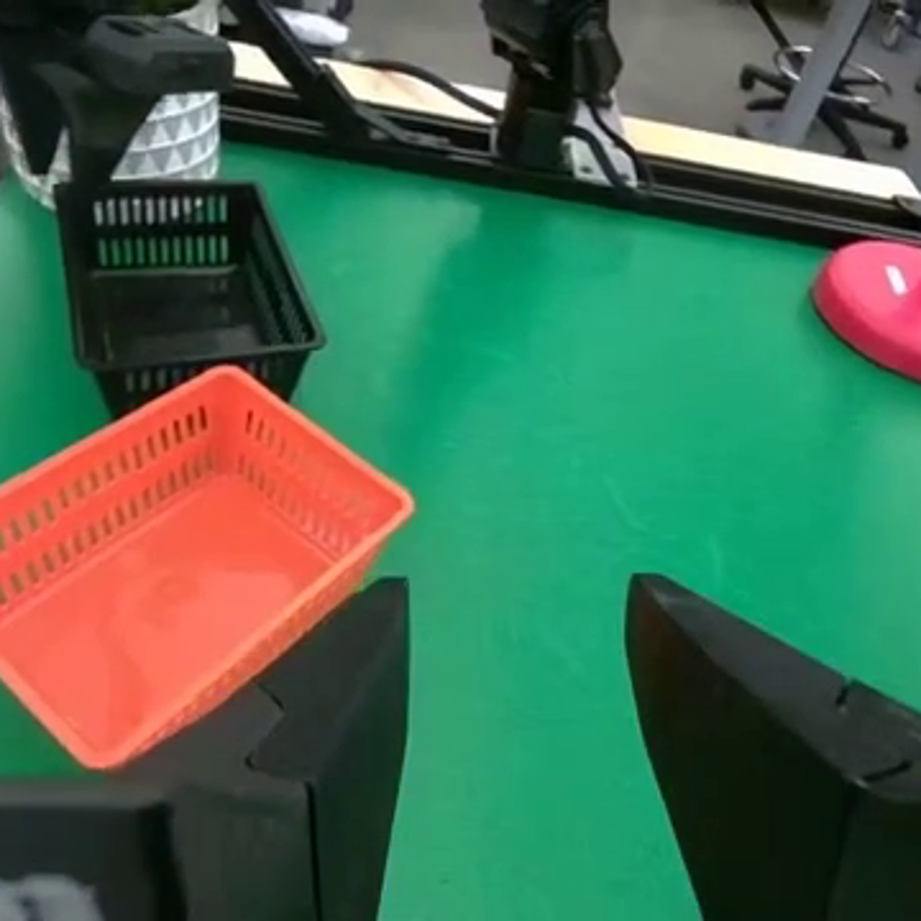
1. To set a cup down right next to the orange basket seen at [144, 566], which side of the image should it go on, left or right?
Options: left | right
left
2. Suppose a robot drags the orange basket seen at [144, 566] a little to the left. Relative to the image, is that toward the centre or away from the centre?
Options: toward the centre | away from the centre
away from the centre
